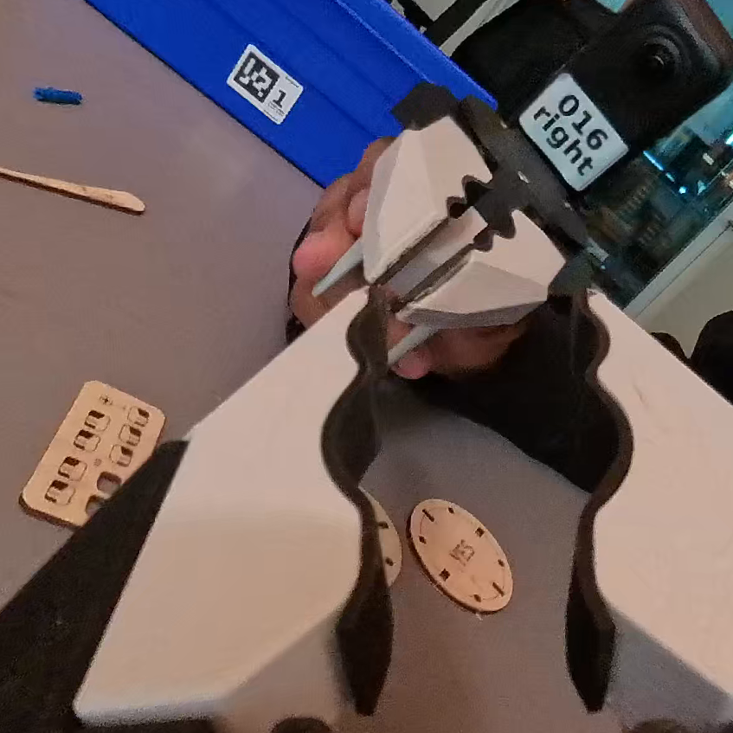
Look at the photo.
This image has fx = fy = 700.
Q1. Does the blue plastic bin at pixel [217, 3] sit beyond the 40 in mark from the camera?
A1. No.

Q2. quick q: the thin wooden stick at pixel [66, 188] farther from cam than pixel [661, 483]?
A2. Yes.

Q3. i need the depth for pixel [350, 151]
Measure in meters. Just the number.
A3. 0.467

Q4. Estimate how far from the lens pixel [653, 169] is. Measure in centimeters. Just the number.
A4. 468.9

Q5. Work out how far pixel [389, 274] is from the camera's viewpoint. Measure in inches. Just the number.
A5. 6.0

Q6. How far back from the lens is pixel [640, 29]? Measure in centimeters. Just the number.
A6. 23.1

